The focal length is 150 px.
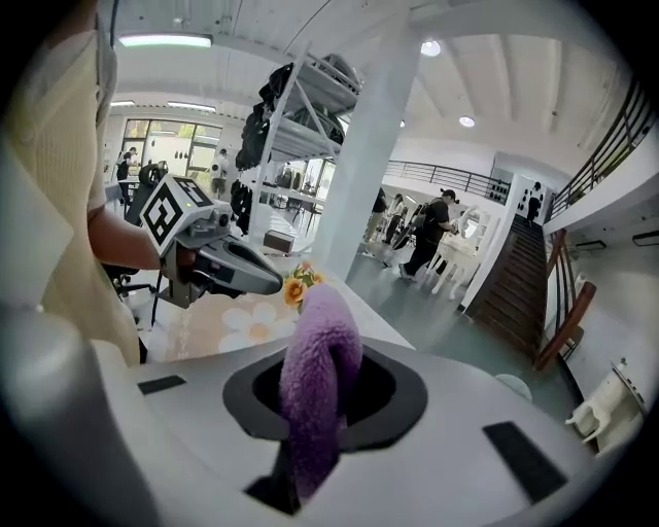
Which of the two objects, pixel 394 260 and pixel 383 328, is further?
pixel 394 260

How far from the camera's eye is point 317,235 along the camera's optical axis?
1080mm

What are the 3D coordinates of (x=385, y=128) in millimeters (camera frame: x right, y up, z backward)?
(338, 800, -752)

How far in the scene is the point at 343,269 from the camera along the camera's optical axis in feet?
3.713

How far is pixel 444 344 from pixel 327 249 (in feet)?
4.586

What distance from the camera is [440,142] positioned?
4146mm

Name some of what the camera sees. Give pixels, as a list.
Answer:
- cloth (319,383)

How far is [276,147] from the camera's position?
1.349m

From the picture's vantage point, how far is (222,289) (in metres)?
0.209

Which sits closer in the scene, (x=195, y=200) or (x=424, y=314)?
(x=195, y=200)

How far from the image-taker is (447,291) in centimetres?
229.4

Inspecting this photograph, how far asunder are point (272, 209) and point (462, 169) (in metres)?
6.120

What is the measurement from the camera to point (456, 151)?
153.13 inches

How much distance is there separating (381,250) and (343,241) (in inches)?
107.80

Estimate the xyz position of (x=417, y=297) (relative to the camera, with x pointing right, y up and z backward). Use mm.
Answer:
(1158, -511, -1874)

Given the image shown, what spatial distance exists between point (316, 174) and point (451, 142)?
5.086 m

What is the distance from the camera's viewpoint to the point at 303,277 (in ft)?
1.051

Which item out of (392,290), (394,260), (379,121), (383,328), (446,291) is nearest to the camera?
(383,328)
